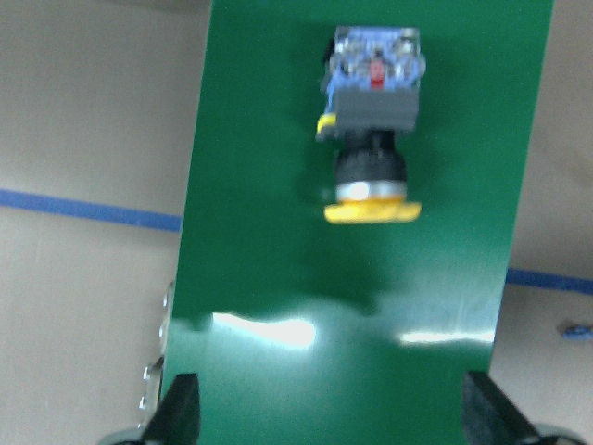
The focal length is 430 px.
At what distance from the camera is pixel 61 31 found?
0.819 ft

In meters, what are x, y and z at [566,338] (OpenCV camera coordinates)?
(0.175, 0.077, 0.282)

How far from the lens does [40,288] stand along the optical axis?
26.0 cm

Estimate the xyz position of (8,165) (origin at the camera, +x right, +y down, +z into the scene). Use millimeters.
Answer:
(-174, -34, 254)

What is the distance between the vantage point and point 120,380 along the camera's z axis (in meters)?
0.267

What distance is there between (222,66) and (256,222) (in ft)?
0.226

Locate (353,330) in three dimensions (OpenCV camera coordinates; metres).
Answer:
(0.024, 0.050, 0.198)

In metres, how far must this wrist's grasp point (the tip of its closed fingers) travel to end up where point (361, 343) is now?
0.041

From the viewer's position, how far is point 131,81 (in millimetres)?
254

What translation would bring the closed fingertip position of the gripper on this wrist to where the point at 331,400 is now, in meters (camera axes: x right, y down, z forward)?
(0.003, 0.025, 0.040)

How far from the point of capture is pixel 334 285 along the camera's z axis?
195 millimetres

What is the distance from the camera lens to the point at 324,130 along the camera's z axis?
0.598ft

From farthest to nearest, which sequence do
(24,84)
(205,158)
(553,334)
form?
(553,334)
(24,84)
(205,158)

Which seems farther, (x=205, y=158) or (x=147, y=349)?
(x=147, y=349)

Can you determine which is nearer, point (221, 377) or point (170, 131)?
point (221, 377)

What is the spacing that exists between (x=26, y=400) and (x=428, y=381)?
0.242m

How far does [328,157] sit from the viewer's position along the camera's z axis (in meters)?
0.191

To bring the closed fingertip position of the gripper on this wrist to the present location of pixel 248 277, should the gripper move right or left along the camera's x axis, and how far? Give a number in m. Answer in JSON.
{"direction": "left", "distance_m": 0.035}

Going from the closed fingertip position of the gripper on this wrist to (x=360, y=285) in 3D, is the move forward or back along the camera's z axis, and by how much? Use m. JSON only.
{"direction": "forward", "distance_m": 0.036}

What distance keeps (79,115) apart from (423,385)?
241 millimetres

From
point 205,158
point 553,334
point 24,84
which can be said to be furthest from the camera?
point 553,334

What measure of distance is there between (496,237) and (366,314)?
0.226ft

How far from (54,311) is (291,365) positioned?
160mm

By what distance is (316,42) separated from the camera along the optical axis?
0.187 metres

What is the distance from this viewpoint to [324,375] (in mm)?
199

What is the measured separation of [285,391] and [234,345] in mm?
32
